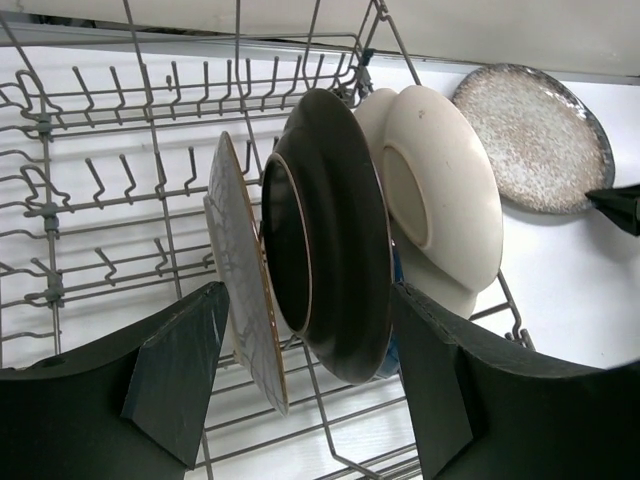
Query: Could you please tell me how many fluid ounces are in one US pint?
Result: 16 fluid ounces
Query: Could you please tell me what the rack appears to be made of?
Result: Metal wire
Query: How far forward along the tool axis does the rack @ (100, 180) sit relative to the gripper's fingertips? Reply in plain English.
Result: About 9.3 inches along the axis.
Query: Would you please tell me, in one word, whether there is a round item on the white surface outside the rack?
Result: Yes
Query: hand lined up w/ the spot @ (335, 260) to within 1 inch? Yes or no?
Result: no
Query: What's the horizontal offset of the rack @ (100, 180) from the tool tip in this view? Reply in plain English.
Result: It's 9.2 inches to the left.
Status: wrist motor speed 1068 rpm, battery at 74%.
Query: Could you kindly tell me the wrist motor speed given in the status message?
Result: The wrist motor speed is 1068 rpm.
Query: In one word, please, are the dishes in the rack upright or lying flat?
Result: Upright
